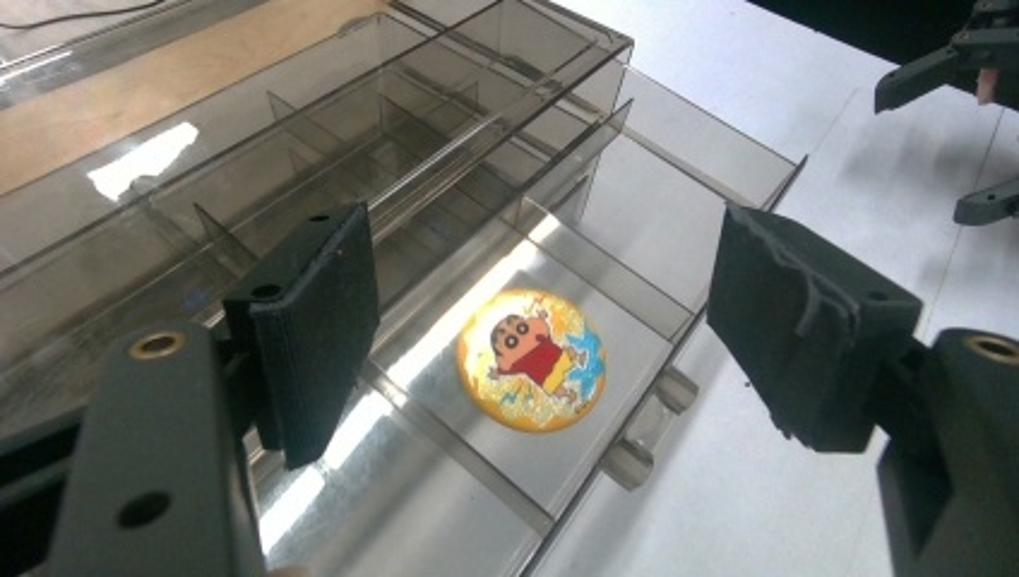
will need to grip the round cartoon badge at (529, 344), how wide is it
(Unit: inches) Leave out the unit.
1.7
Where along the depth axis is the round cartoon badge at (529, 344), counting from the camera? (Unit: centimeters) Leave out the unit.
15.1
